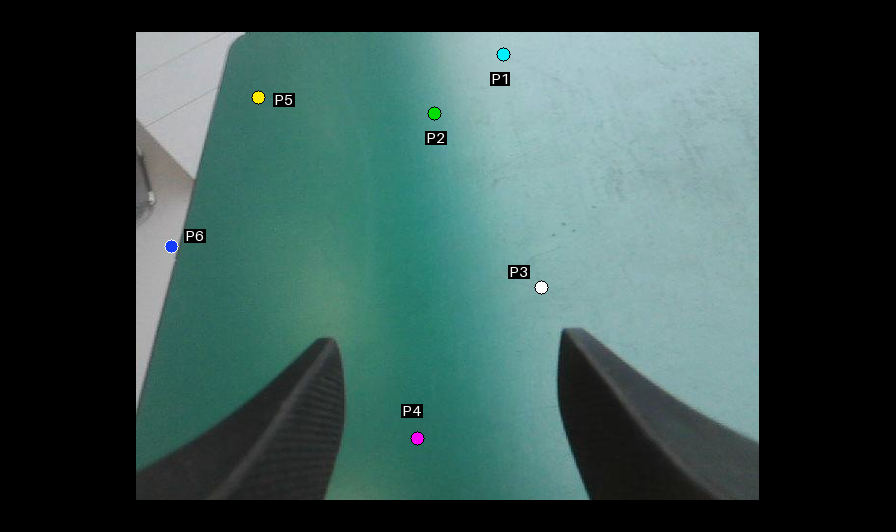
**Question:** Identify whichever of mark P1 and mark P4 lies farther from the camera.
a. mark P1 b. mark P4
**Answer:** a. mark P1

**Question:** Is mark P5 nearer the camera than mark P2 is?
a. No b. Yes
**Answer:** a. No

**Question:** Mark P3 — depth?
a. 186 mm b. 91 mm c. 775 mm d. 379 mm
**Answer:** d. 379 mm

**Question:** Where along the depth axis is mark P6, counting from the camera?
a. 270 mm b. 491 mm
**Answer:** b. 491 mm

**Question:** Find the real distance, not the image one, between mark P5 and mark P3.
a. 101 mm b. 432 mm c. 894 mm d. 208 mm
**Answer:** b. 432 mm

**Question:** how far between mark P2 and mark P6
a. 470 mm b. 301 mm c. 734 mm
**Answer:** b. 301 mm

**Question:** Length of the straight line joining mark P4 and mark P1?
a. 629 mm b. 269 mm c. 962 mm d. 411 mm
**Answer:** d. 411 mm

